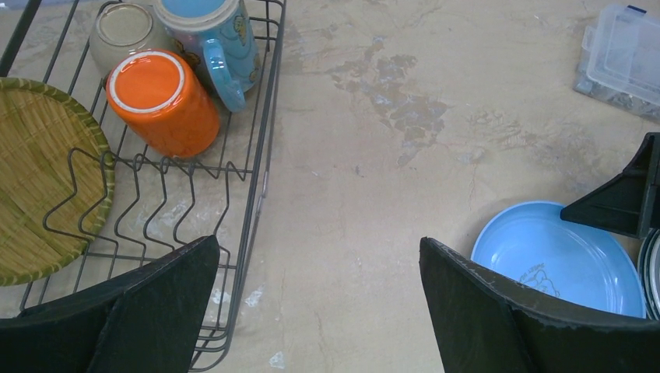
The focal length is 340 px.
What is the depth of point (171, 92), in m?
0.318
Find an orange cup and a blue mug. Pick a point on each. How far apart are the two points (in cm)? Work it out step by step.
Orange cup: pixel (159, 99), depth ≈ 31.6 cm
Blue mug: pixel (207, 23), depth ≈ 30.7 cm
Offset across the image ≈ 8.3 cm
Depth offset = 31.6 − 30.7 = 0.9 cm
Total distance = √(offset across the image² + depth offset²) = √(8.3² + 0.9²) = 8.3 cm
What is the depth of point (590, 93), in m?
0.473
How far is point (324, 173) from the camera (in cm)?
42.0
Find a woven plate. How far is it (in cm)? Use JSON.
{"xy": [49, 126], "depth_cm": 31.4}
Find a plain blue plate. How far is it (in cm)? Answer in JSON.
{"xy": [562, 256], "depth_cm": 40.1}
